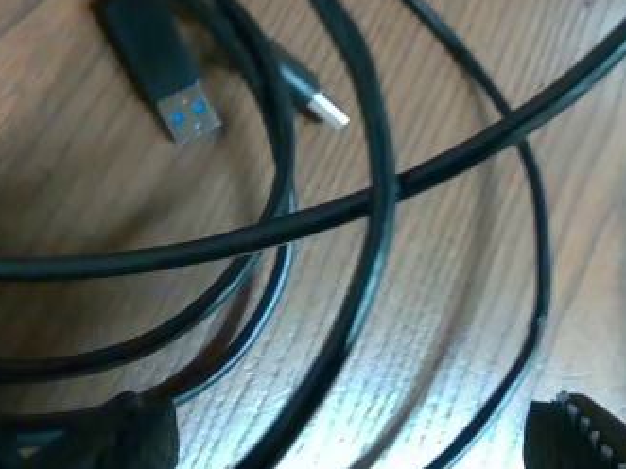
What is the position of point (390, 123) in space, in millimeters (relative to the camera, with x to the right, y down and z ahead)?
(25, -35, 192)

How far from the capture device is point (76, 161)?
153mm

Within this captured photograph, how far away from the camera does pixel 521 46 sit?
8.73 inches

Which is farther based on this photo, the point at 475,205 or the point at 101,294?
the point at 475,205

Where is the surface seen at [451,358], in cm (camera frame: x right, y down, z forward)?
(4.3, 3.8, 18.9)

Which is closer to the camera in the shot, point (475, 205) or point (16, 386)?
point (16, 386)

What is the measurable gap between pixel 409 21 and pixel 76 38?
0.10 metres

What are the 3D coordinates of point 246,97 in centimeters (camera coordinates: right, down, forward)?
(-1.8, -3.9, 17.4)

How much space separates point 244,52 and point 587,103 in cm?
14.1

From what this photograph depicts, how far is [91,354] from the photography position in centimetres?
14.4

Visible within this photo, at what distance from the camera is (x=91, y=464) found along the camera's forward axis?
77 mm

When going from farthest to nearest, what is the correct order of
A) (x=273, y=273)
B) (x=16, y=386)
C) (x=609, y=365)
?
(x=609, y=365)
(x=273, y=273)
(x=16, y=386)

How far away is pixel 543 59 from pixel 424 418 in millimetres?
140

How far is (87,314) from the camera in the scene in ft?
0.49

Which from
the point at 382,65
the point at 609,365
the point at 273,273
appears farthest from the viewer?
the point at 609,365

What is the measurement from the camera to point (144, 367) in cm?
15.2

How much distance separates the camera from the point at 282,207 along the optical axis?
167 mm

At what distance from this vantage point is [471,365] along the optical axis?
0.627ft

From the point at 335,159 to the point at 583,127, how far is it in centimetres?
11.0

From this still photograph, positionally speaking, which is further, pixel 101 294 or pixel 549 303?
pixel 549 303

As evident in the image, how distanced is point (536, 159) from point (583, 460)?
0.15m

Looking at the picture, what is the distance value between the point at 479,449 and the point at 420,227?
0.07 metres

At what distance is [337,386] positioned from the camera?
0.564 feet
